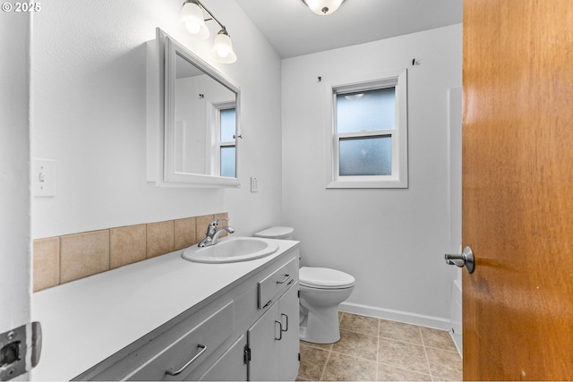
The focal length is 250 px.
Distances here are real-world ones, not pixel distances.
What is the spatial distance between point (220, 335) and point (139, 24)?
1272 millimetres

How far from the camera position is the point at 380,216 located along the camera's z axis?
222 cm

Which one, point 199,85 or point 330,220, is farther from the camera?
point 330,220

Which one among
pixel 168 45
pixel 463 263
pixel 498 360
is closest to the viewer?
pixel 498 360

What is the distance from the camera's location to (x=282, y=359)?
48.9 inches

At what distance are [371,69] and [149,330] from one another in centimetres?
247

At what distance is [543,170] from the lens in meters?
0.41

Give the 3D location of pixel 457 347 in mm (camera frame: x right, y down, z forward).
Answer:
(1222, 1117, 1766)

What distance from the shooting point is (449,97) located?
199cm

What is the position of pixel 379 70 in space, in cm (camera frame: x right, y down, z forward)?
(83, -109, 223)

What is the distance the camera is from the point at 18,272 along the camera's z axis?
238 millimetres

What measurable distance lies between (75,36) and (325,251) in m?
2.20

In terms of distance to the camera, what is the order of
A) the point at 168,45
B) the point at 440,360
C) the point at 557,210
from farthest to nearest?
the point at 440,360 → the point at 168,45 → the point at 557,210

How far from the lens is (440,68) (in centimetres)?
205

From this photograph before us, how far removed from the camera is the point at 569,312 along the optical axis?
35 centimetres

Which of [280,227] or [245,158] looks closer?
[245,158]

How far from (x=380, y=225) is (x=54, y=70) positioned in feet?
7.37

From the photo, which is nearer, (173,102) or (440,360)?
(173,102)

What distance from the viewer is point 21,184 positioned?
0.24 meters

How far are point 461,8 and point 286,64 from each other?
1474mm

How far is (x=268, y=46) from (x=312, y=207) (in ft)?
5.13

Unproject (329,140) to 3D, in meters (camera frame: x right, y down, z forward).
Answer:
(0.41, -0.49, 2.39)

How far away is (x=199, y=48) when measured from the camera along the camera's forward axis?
1387mm
